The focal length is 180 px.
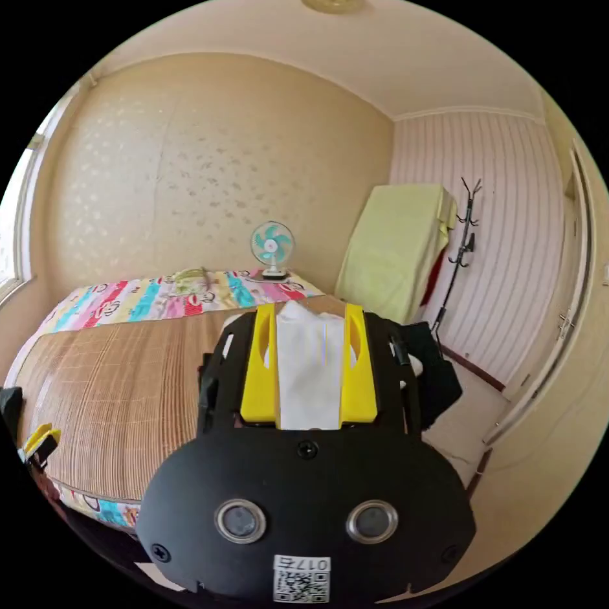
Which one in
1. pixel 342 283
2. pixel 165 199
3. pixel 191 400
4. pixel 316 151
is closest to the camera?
pixel 191 400

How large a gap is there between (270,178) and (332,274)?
3.961ft

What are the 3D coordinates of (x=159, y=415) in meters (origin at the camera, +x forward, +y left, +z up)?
(0.327, 0.376, -0.285)

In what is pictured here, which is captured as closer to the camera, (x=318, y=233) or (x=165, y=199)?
(x=165, y=199)

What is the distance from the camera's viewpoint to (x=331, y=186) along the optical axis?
1650 millimetres

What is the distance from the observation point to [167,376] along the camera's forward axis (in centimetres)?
44.7

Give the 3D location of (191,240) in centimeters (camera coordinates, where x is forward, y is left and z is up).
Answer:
(125.9, 90.8, 52.3)

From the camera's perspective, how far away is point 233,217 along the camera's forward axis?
4.458 ft

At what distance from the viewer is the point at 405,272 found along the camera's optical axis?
4.816 ft

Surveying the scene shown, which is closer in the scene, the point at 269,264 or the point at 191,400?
the point at 191,400

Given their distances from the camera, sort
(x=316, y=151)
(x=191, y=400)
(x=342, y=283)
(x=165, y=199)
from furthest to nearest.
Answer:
(x=342, y=283), (x=316, y=151), (x=165, y=199), (x=191, y=400)

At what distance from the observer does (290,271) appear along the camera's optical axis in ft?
5.405

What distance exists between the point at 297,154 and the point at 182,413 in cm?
198.1

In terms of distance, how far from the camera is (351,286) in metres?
2.011

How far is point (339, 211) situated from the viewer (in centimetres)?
180.5

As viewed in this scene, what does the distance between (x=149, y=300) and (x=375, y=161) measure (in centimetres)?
264.7

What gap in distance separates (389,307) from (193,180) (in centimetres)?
201.0

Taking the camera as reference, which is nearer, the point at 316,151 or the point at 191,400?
the point at 191,400

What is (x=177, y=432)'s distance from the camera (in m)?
0.304

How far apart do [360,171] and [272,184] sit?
1095 millimetres

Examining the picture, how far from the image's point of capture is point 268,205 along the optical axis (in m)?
1.458

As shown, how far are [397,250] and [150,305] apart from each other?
195.4 centimetres

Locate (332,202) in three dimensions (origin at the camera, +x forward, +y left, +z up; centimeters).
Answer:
(172.6, -29.8, 106.7)
